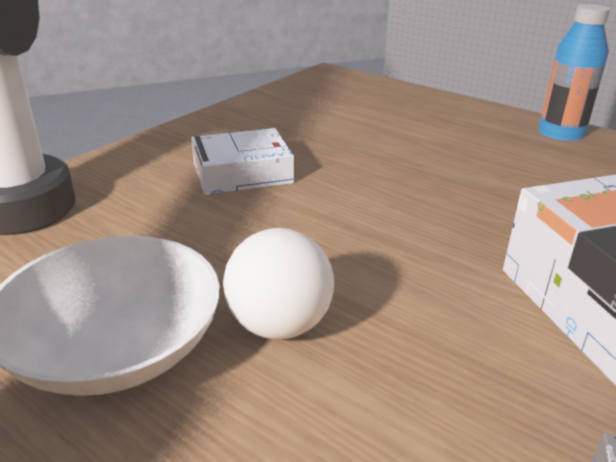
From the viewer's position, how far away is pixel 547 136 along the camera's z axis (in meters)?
0.65

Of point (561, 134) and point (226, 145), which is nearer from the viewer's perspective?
point (226, 145)

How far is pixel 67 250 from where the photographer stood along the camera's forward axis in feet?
1.26

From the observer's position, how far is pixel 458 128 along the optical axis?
66.0cm

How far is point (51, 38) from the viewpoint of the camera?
2.90 metres

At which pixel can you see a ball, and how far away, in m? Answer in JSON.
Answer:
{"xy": [278, 283], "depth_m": 0.329}

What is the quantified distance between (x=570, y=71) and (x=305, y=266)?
417mm

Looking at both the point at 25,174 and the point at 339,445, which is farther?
the point at 25,174

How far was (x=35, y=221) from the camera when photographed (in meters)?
0.46

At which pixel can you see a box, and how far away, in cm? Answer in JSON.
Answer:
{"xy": [242, 161], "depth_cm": 51.8}

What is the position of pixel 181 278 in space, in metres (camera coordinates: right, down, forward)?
(-0.082, 0.031, 0.388)

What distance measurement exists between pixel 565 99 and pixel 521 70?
30.3cm

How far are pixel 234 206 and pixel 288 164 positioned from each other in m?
0.06

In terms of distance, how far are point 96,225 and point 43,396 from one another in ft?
0.59

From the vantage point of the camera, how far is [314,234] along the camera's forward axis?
0.47 metres

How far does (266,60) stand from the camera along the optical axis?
337.1 cm

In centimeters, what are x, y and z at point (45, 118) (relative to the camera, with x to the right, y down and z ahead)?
(-121.1, -51.8, 275.0)

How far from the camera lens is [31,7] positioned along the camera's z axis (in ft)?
1.40

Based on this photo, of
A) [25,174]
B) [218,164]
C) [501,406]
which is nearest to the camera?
[501,406]
